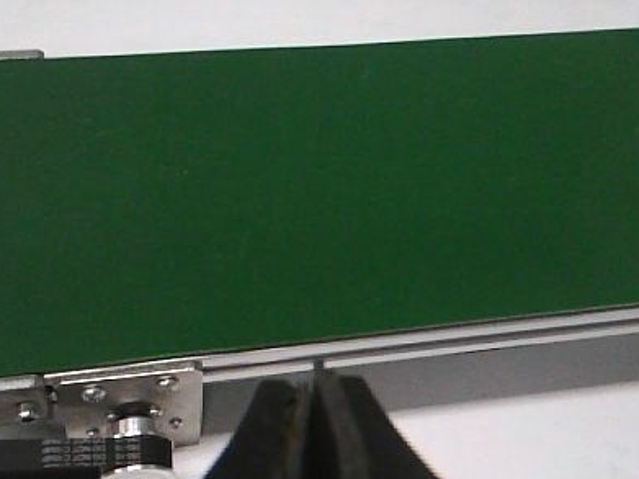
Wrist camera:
(1) From the camera, how far is the spot at (582, 365)? Measure in m. Tell me briefly.
Solution: About 0.371 metres from the camera.
(2) Work out how far the spot at (567, 398) is from the spot at (102, 401). Measure in m. Tell me briefly.
Solution: About 0.203 metres apart.
(3) What's the camera's distance to the spot at (102, 401)? Measure in m. Tell me briefly.
Solution: 0.281 metres from the camera.
(4) Which one is farther, camera-wise: the spot at (107, 332) or the spot at (567, 398)? Answer in a sentence.
Solution: I'd go with the spot at (567, 398).
(5) Given the spot at (5, 138) and the spot at (299, 456), return the one closer to the camera. Tell me briefly.
Solution: The spot at (299, 456), it seems.
